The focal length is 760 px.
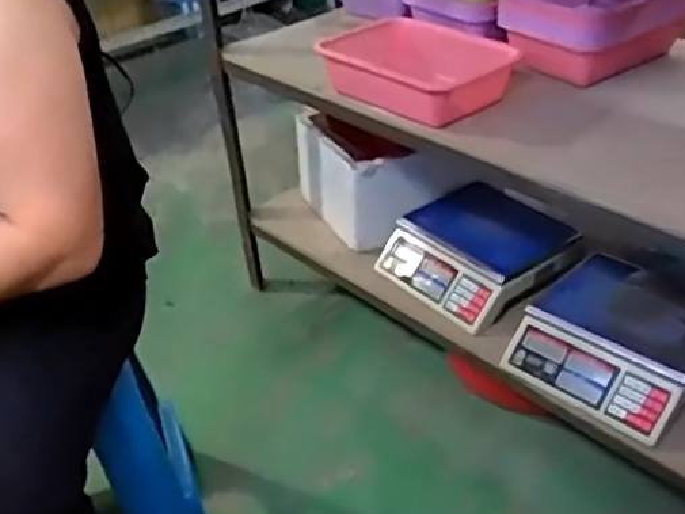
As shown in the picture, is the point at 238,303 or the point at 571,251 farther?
the point at 238,303

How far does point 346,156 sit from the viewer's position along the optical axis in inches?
58.00

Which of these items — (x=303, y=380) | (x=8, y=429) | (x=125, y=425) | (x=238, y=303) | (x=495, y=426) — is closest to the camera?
(x=8, y=429)

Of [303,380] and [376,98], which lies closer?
[376,98]

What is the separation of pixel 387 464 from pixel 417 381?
18.7 centimetres

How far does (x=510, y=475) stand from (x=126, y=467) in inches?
25.48

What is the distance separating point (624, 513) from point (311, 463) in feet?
1.731

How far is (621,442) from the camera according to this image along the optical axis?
3.594 feet

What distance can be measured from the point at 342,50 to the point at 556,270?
0.519 m

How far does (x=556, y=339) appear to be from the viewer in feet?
3.903

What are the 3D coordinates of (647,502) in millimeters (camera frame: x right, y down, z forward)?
(498, 400, 1221)

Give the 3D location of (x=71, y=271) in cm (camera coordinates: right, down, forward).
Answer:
(-25.2, 1.4, 71.0)

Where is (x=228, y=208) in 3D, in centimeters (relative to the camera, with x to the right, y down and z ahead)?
(-28.4, -12.0, 191.6)

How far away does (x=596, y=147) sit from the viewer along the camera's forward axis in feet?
3.412

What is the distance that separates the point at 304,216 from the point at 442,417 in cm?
52.0

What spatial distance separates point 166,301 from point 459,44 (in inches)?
34.27

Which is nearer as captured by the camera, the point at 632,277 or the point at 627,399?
the point at 627,399

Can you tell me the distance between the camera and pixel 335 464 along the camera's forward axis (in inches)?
52.03

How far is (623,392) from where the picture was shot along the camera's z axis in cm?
112.2

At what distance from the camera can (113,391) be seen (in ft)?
3.351

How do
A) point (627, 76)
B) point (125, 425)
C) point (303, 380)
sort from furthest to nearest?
point (303, 380) > point (627, 76) > point (125, 425)

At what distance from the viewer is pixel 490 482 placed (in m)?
1.295

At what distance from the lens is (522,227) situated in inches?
54.30
